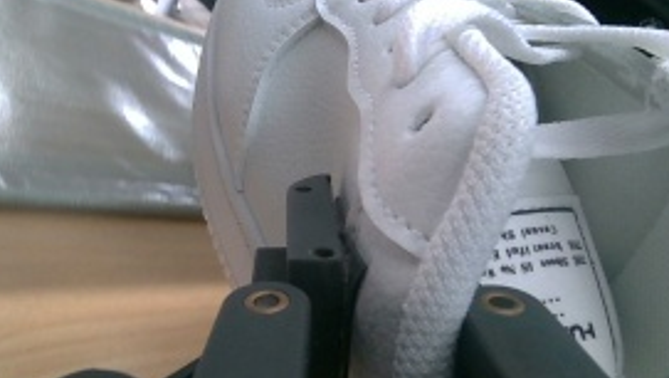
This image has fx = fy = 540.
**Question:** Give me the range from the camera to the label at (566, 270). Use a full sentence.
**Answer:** The camera is separated from the label at (566, 270) by 12.5 centimetres.

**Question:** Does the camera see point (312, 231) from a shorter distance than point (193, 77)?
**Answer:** yes

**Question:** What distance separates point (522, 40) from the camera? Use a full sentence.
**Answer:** The distance between the lens and point (522, 40) is 12.2 centimetres.

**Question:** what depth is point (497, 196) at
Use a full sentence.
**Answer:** Along the camera's viewing axis, point (497, 196) is 7.8 centimetres out.

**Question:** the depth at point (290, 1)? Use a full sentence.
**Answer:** The range from the camera to point (290, 1) is 13.9 centimetres.

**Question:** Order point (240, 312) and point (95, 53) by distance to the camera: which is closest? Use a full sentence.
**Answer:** Between point (95, 53) and point (240, 312), the nearer to the camera turns out to be point (240, 312).

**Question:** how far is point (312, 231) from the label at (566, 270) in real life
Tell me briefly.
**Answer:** Straight-line distance, the label at (566, 270) to point (312, 231): 6.8 centimetres.

